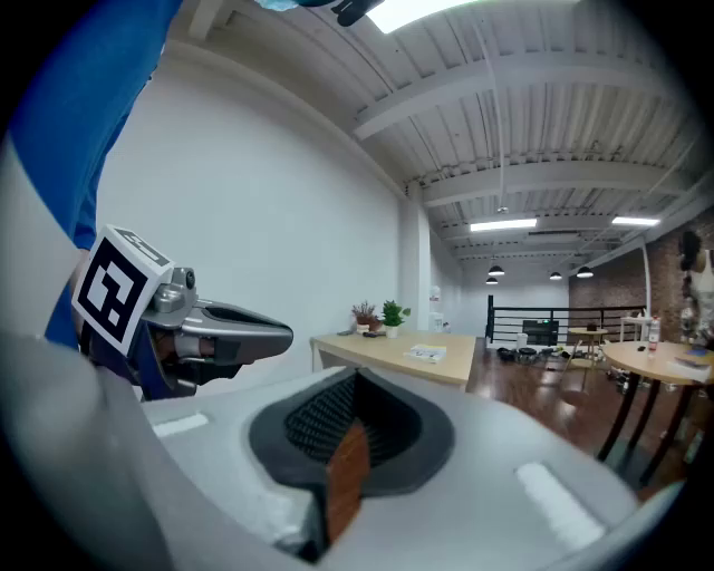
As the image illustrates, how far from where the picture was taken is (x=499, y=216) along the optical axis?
9.675 ft

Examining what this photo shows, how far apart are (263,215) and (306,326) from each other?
2.631 ft

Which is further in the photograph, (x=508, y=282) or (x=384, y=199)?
(x=508, y=282)

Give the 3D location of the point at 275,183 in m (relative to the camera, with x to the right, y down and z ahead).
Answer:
(-0.578, -0.690, 0.969)

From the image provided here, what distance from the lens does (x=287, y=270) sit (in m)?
1.06

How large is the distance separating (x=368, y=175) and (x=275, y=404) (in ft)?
7.32

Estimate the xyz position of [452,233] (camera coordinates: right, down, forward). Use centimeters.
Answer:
(243.3, -135.3, 401.2)

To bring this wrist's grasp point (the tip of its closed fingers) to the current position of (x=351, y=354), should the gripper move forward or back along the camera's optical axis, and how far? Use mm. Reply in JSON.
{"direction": "forward", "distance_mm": 799}

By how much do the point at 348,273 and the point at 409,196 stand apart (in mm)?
1844

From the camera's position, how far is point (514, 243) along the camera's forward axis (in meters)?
4.18

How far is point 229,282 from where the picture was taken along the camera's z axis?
0.79 meters

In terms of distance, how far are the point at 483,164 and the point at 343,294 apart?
2.72m

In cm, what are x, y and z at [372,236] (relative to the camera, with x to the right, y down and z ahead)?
(13.3, -53.6, 183.4)

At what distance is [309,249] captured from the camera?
1.20 meters

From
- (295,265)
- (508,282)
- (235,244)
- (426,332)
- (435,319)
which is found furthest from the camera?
(508,282)

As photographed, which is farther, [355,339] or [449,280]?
[449,280]

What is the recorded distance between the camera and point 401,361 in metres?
0.75

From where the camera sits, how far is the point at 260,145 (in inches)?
33.51

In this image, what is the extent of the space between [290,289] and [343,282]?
0.50 m

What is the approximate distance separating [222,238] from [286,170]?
2.210 feet

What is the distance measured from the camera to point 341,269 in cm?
146.1

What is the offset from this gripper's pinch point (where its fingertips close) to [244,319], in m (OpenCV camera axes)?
(-0.118, -0.015, 0.054)

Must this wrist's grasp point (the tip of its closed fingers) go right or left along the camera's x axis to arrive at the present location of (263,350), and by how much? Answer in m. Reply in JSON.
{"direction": "left", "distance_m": 0.081}

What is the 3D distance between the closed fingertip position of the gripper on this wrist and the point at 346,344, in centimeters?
101.5

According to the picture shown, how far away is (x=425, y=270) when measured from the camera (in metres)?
2.47

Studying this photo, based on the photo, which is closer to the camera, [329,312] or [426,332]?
[329,312]

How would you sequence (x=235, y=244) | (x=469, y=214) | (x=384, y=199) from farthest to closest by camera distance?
(x=469, y=214), (x=384, y=199), (x=235, y=244)
